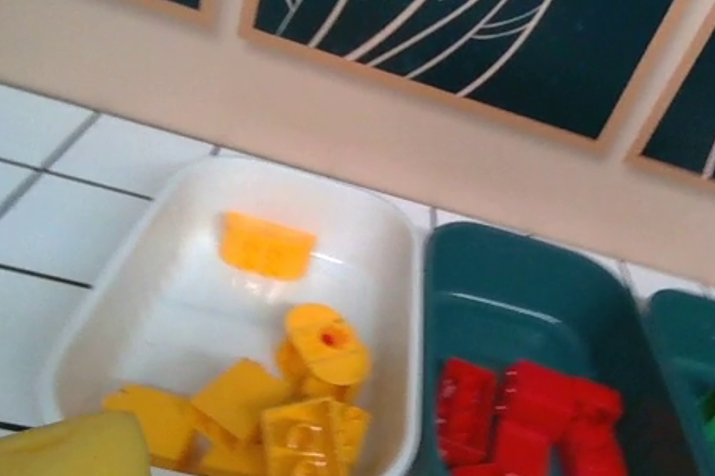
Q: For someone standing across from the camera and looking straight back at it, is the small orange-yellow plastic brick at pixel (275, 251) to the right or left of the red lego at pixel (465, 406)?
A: right
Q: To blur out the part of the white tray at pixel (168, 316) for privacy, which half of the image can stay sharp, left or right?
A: right
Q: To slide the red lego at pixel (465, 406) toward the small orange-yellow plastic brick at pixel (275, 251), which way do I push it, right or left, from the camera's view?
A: left
